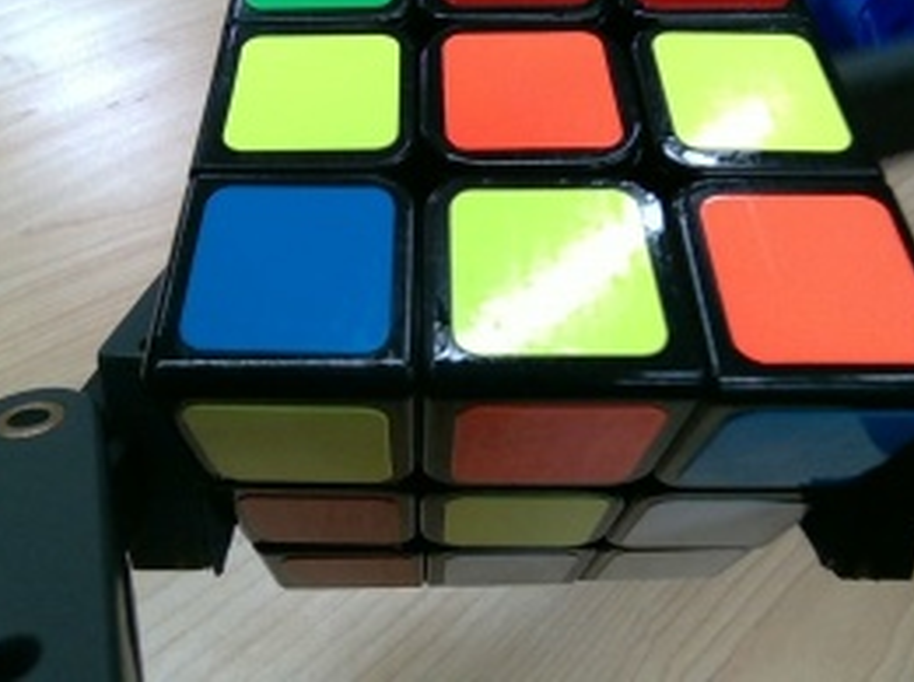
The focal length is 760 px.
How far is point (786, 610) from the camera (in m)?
0.176
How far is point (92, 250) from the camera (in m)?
0.236
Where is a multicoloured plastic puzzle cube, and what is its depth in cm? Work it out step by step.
Location: (555, 323)
Opposite edges: (174, 258), (913, 244)
Span in the image = √((913 - 174)² + (258 - 244)²) = 739 px
True span ≈ 6.2 cm
Distance = focal length · true span / span in the image = 760 · 6.2 / 739 = 6.4 cm
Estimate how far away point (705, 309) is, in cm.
6.0
